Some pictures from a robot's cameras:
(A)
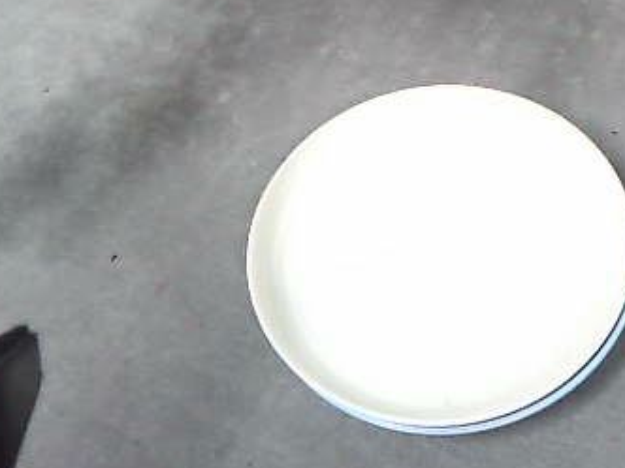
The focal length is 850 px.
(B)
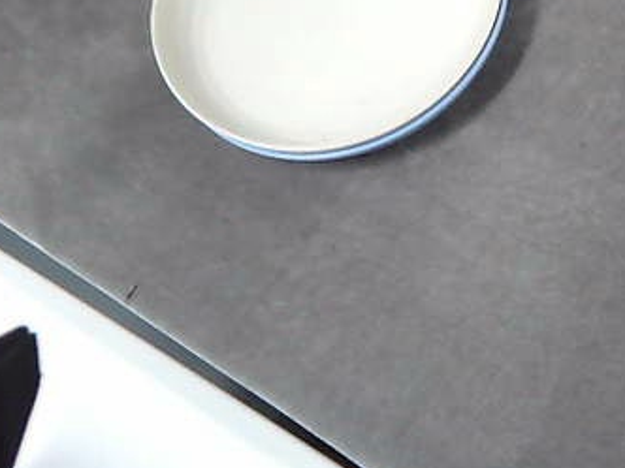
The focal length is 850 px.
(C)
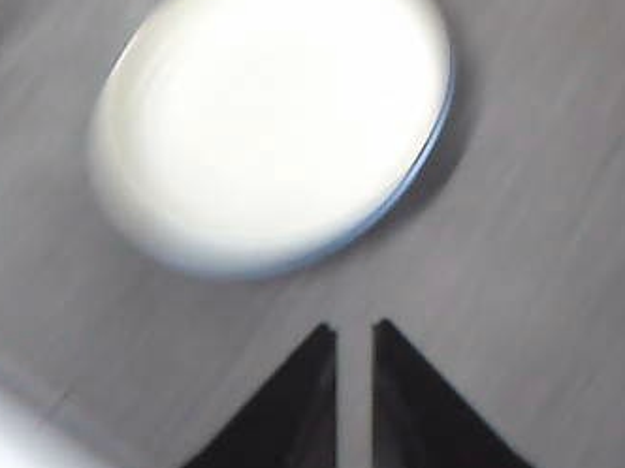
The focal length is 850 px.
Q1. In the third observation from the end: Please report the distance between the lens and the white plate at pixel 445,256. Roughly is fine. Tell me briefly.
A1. Its depth is about 469 millimetres.

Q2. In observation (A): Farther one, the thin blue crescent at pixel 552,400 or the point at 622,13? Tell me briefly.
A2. The point at 622,13 sits farther back.

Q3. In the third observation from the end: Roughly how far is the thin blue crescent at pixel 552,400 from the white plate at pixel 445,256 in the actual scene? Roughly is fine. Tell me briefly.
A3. About 105 millimetres apart.

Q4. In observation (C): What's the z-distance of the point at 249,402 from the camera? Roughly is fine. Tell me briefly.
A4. That's 100 millimetres.

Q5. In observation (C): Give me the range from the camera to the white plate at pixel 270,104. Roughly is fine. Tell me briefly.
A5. About 510 millimetres from the camera.

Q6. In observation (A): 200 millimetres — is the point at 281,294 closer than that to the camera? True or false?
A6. False.

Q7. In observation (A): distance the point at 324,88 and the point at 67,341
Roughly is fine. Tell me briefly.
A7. Best guess: 226 millimetres.

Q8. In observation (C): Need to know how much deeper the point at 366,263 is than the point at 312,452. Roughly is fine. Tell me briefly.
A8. About 358 millimetres.

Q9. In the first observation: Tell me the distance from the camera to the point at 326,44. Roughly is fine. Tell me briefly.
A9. It's 591 millimetres away.

